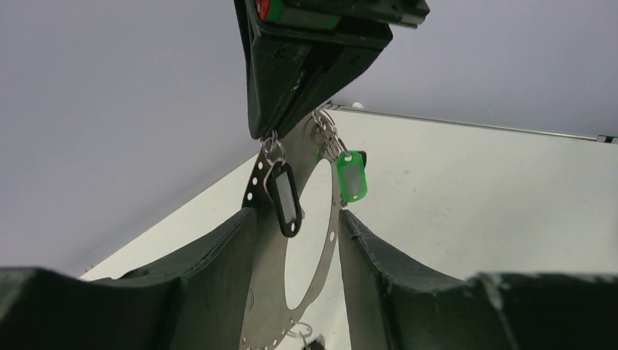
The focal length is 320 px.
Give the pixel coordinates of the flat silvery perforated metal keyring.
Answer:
[264, 307]

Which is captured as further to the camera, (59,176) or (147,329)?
(59,176)

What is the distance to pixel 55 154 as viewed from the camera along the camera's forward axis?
555 millimetres

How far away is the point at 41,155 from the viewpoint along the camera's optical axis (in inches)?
21.31

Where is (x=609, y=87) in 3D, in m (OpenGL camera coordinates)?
(0.496, 0.149, -0.511)

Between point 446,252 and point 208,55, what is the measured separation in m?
0.615

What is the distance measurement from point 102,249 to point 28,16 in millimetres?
430

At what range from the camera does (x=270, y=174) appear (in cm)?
18.2

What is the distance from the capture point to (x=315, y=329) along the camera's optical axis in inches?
14.87

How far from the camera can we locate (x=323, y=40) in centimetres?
12.1

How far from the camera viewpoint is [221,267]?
91mm

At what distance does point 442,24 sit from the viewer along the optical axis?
63.7 centimetres

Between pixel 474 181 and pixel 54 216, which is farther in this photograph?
pixel 54 216

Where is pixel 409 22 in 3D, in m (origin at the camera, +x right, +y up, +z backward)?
(0.043, 0.066, -0.132)

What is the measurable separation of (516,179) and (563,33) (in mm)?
261

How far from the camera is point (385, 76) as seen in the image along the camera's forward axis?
80.3 cm

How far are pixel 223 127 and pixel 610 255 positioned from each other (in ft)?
2.358
